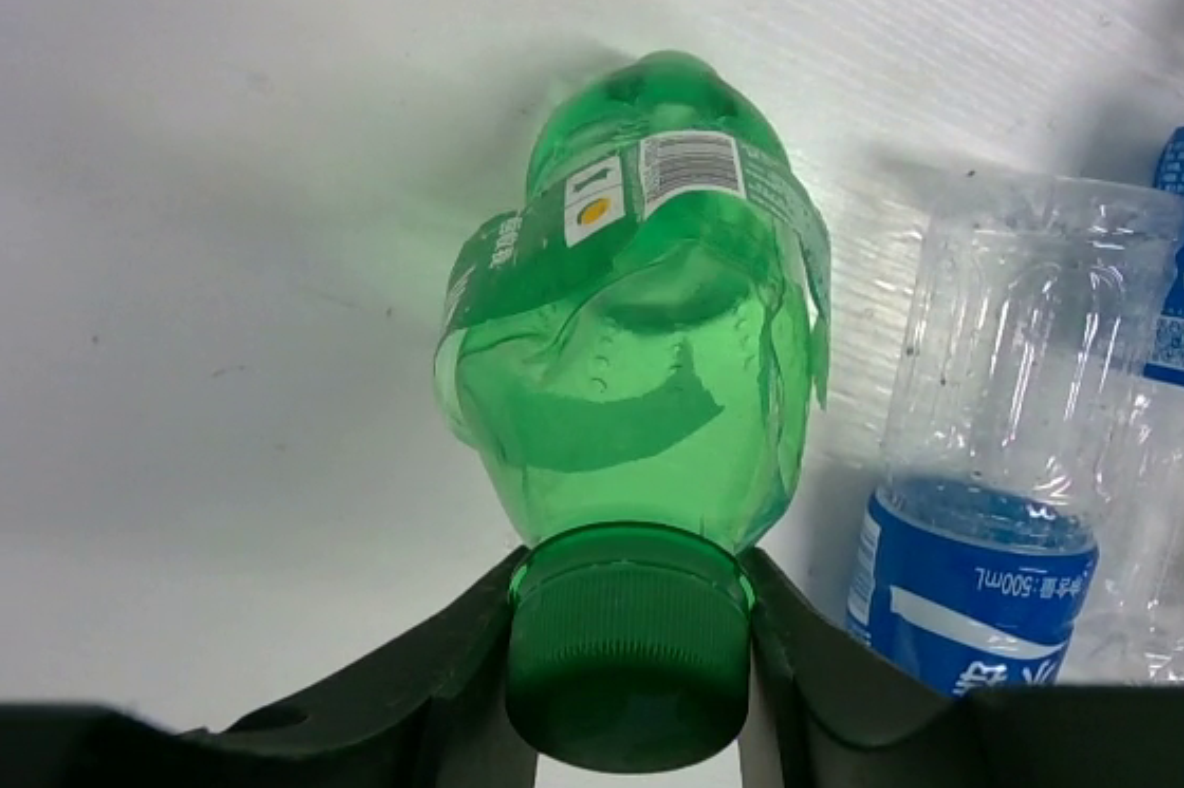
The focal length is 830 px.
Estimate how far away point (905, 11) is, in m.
0.222
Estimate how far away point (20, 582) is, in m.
0.221
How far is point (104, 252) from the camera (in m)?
0.200
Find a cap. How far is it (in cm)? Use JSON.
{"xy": [624, 655], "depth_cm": 9.6}
